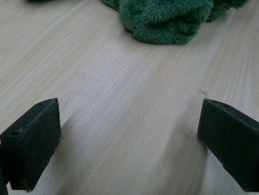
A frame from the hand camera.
How much farther off is point (186, 37) than point (125, 168)?
[A] 20.9 cm [B] 4.0 cm [C] 12.0 cm [D] 6.9 cm
Answer: [B]
The fleece seen at (164, 19) is less than 9.2 cm from camera, true?
[A] Yes [B] No
Answer: [B]
What is the distance between point (112, 121) and the fleece seen at (164, 19), measured point to point?
[A] 3.8 cm [B] 7.9 cm
Answer: [B]
How far away does point (237, 166) sit from the point where this was shot?
[A] 4.1 cm [B] 7.1 cm
Answer: [B]
So how far is point (237, 166) from point (158, 98)?
[A] 5.7 cm [B] 9.7 cm [C] 16.5 cm [D] 28.0 cm
Answer: [A]
For point (185, 47) and point (112, 121), which is farther from the camera?
[A] point (185, 47) [B] point (112, 121)
Answer: [A]
